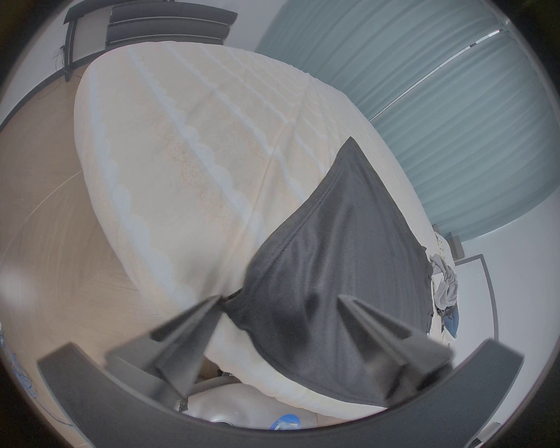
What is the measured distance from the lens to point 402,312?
205mm

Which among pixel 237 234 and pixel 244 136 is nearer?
pixel 237 234

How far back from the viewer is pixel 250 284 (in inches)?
3.96

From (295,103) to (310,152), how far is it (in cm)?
15.6

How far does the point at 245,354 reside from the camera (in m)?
0.087

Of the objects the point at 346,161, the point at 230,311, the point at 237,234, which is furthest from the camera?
the point at 346,161

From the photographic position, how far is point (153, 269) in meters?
0.077

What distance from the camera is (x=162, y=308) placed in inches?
2.84

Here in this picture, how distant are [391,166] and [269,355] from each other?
82.5 centimetres

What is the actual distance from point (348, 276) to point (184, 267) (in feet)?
0.511

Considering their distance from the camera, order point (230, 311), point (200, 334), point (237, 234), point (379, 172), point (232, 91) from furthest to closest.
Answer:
point (379, 172) → point (232, 91) → point (237, 234) → point (230, 311) → point (200, 334)

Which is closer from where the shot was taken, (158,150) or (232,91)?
(158,150)

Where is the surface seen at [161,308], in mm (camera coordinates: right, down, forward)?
(-73, 52, 72)

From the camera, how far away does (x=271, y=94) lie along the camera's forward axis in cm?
23.3

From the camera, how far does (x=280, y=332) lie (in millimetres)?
97

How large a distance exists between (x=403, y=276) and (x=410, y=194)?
71.6 centimetres

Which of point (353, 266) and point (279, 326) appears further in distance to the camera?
point (353, 266)

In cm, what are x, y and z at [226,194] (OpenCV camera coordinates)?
(-4.2, -2.4, 11.8)

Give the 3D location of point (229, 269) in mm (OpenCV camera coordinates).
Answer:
(-35, 32, 102)

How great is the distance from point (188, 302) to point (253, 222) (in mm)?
76

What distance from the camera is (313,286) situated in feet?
0.407

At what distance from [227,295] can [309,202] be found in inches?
4.76

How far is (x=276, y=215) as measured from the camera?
13.7 cm
